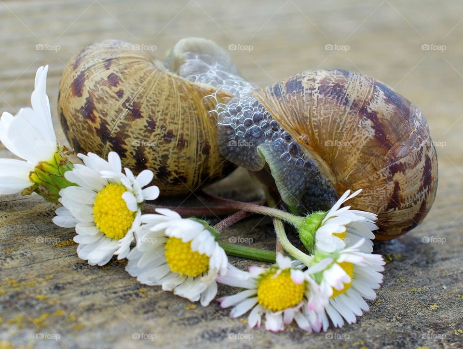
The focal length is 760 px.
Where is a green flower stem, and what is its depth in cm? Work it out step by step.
Pixel: (258, 210)
Edge pixels: (201, 193), (303, 221)
Apparent span = √((303 − 201)² + (221 − 193)²) = 106 px
Real span ≈ 1.9 cm
Depth = focal length × real span / apparent span = 760 × 1.9 / 106 = 13.6 cm
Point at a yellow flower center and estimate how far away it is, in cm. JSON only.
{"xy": [112, 212], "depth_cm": 12.1}
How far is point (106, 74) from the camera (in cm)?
13.7
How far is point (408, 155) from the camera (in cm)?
13.0
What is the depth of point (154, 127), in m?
0.14
